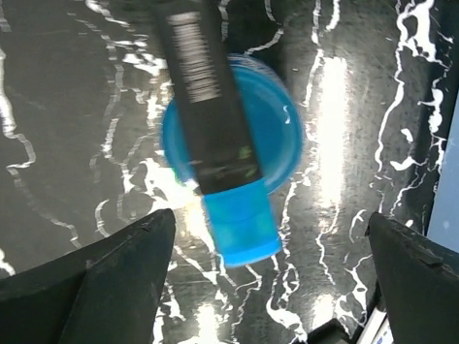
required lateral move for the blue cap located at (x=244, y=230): Left
